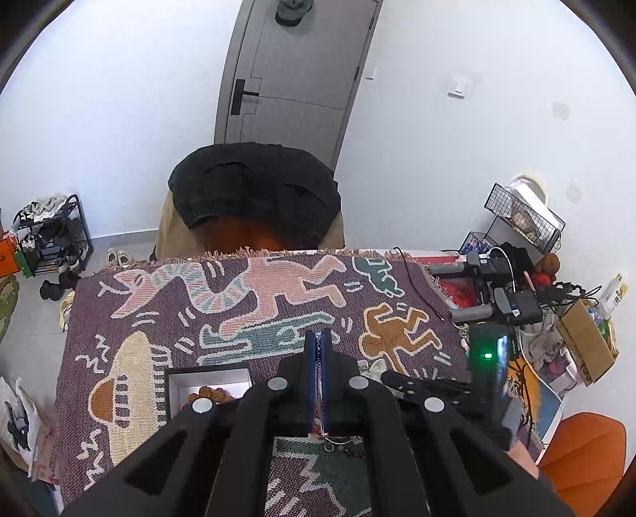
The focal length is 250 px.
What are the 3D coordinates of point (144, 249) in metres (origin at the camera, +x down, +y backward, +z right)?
(-0.163, -1.422, -1.245)

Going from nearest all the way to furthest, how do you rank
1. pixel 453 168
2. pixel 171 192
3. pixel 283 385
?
pixel 283 385, pixel 171 192, pixel 453 168

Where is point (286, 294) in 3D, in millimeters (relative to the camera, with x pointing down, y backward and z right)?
(41, -440, -57)

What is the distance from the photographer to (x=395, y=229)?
1.264m

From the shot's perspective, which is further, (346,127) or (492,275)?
(346,127)

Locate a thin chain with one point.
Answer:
[318, 381]

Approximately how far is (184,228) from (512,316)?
2.488 feet

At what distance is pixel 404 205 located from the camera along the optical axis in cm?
117.9

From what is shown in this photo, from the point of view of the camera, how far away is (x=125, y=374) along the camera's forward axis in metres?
0.242

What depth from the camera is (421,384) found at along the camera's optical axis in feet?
0.808

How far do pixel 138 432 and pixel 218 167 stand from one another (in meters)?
0.573

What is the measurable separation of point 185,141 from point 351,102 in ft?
3.734

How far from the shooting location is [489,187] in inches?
28.67

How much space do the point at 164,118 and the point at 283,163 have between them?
3.612 feet

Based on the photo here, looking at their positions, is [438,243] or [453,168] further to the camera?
[438,243]

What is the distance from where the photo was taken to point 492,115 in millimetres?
619

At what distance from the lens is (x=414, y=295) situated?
1.703 feet

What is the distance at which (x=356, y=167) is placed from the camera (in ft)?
4.903
